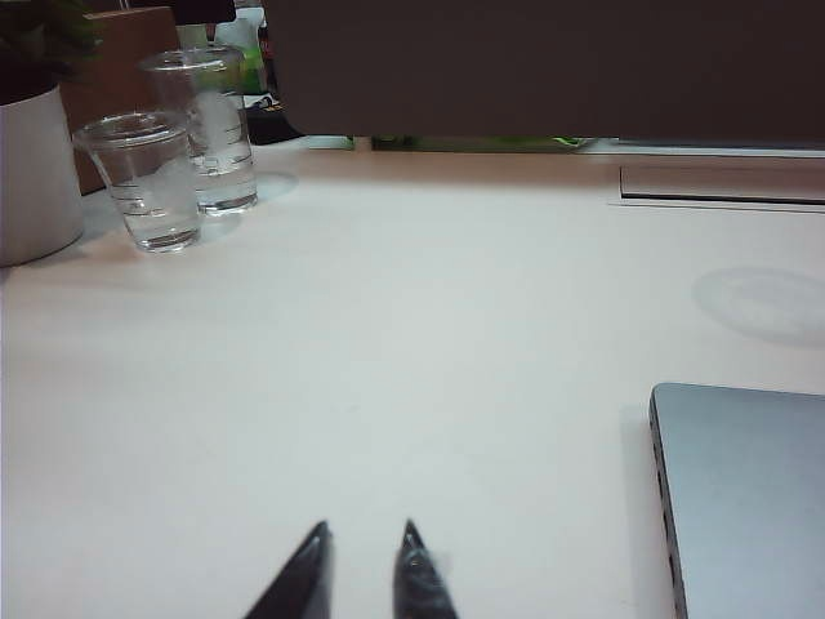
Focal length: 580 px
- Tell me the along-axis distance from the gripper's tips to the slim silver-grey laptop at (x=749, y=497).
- 4.3 inches
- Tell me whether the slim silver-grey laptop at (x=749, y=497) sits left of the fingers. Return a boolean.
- false
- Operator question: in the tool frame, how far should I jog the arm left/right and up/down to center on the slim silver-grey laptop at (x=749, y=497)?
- right: 5.5 inches, down: 4.0 inches
